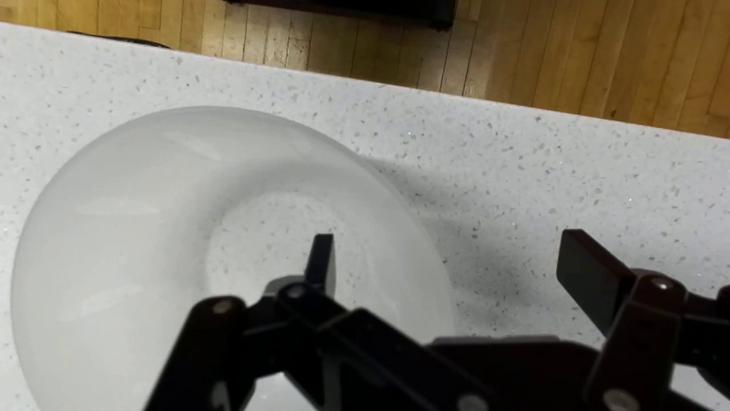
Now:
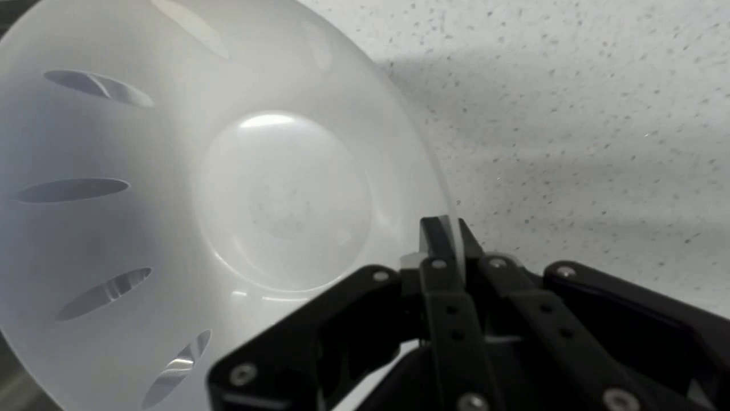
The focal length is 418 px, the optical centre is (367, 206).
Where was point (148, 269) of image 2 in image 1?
out of view
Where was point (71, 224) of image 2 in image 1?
out of view
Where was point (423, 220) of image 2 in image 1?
moved
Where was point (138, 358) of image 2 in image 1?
out of view
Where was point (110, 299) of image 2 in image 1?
out of view
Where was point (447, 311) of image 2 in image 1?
on the gripper
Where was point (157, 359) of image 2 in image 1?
out of view
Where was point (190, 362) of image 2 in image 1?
out of view
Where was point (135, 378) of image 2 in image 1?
out of view
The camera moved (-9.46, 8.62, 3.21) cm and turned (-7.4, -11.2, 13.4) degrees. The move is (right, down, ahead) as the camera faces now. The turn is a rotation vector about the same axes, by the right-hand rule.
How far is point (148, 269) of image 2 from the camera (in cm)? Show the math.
Same point in image 1: out of view, so can't triangulate
Depth ≈ 21.1 cm
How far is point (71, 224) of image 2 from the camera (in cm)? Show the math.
Same point in image 1: out of view, so can't triangulate
Depth ≈ 18.4 cm
